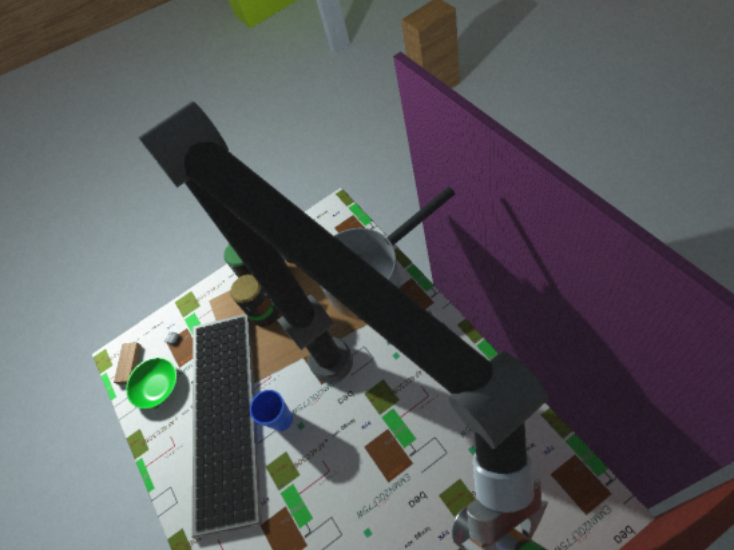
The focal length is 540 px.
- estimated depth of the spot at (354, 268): 55 cm
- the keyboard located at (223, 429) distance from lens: 105 cm
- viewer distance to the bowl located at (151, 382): 115 cm
